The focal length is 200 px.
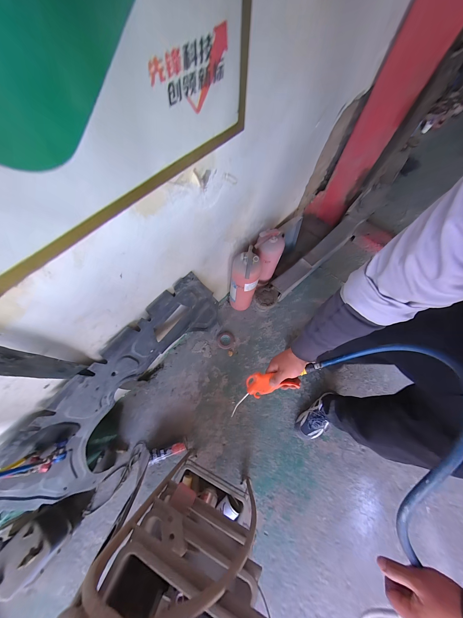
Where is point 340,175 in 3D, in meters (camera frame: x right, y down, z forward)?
(0.593, -0.728, 1.094)

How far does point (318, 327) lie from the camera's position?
425 mm

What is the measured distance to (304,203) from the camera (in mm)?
1252

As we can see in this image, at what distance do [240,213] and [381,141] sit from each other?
2.616 ft

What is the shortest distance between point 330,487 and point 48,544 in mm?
1056

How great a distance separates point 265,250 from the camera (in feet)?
2.971

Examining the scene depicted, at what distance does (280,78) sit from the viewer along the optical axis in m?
0.418

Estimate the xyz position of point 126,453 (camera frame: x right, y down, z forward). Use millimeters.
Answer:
(-470, 647, 895)

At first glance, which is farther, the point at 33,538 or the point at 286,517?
the point at 286,517

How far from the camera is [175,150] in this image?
403 millimetres

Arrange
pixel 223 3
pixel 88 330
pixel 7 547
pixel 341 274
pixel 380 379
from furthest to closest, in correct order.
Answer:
pixel 341 274 → pixel 380 379 → pixel 7 547 → pixel 88 330 → pixel 223 3

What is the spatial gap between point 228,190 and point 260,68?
25.2 centimetres

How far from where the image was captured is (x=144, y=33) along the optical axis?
564mm

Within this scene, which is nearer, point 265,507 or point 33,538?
point 33,538

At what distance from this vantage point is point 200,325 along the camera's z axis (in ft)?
2.929

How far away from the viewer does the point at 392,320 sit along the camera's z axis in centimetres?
34.9

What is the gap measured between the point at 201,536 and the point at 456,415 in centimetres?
57.2

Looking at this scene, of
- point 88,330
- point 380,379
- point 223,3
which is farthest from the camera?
point 380,379

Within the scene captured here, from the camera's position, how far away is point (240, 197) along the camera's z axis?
688 millimetres

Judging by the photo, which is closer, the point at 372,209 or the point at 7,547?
the point at 7,547

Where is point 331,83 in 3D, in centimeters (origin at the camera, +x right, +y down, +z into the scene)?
(29.4, -66.5, 59.0)

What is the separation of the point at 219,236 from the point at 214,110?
335 millimetres

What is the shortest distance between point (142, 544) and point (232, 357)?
0.765m
